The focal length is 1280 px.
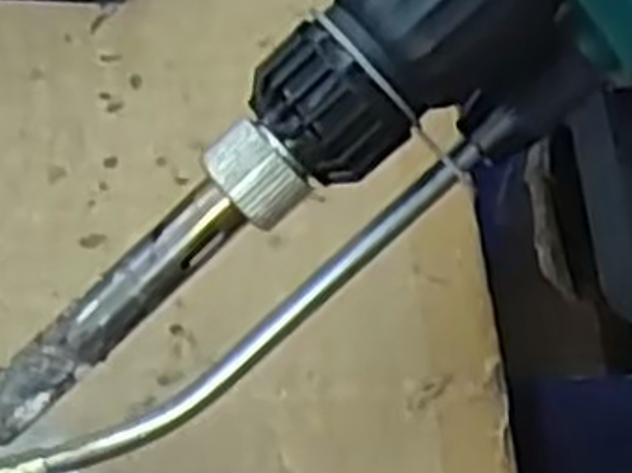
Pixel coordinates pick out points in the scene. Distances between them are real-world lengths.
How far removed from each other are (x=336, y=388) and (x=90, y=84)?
8.2 centimetres

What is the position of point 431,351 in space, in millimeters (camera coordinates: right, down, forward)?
(19, 19, 214)

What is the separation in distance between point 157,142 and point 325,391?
2.42 inches

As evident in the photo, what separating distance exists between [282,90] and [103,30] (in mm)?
113

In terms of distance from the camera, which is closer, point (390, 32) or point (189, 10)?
point (390, 32)

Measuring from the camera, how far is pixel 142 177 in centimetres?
23.7

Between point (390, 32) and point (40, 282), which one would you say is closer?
point (390, 32)

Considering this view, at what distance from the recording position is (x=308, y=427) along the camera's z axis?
0.681ft

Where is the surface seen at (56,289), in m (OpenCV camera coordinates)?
(-0.046, 0.009, 0.223)

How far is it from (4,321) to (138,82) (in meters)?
0.06

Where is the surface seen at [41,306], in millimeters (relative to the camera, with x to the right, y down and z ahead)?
(-48, 12, 221)

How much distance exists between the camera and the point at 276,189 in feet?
0.51

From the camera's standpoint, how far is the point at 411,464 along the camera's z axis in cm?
20.4

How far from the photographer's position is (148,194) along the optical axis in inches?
9.25

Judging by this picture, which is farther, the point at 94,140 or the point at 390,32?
the point at 94,140

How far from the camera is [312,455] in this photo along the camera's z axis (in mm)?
205

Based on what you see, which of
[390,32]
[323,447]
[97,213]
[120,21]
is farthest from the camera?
[120,21]

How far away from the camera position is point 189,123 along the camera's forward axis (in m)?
0.24

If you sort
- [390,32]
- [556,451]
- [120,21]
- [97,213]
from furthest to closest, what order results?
[556,451] > [120,21] > [97,213] > [390,32]

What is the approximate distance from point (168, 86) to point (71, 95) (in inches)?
0.75

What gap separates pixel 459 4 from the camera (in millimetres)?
148

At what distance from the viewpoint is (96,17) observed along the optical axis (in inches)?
10.17
